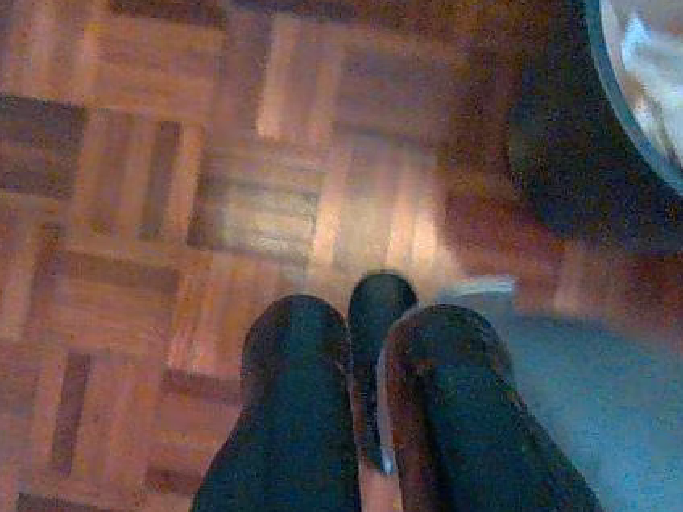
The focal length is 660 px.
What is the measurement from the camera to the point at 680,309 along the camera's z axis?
2.118ft

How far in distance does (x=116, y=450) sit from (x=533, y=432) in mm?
633

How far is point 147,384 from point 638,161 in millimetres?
478

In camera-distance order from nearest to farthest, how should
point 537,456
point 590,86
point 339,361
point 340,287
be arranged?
point 537,456 → point 339,361 → point 590,86 → point 340,287

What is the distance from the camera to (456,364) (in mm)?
79

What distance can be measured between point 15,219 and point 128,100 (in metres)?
0.167

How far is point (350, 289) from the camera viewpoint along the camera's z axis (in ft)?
2.110

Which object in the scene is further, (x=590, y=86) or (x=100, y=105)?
(x=100, y=105)

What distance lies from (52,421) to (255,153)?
0.336 metres

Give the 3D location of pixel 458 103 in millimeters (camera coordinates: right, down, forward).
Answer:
(115, -150, 663)

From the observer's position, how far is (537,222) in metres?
0.653

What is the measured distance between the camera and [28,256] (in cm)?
64.8

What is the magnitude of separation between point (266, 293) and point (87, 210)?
0.658 ft

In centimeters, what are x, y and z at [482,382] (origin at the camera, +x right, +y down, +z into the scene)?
(1.6, 1.5, 7.5)

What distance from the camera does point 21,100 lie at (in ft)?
2.176

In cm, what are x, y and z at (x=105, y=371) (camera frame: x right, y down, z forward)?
(-23.7, 11.5, 63.5)

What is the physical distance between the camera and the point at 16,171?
65.6 centimetres

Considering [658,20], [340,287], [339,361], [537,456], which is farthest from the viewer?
[340,287]

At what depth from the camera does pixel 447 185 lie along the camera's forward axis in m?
0.654

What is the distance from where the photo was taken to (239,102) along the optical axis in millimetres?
662

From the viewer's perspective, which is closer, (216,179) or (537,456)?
(537,456)

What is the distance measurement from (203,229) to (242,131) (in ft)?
0.348

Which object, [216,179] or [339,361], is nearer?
[339,361]
